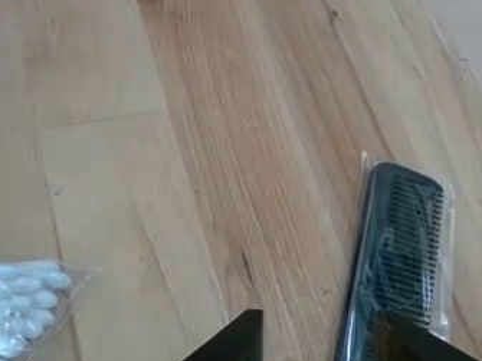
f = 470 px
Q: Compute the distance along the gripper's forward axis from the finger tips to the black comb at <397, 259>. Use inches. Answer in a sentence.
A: Projected onto the approach axis, the distance from the fingertips to the black comb at <397, 259> comes to 2.1 inches.
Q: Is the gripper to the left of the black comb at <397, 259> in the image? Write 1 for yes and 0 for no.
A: 1
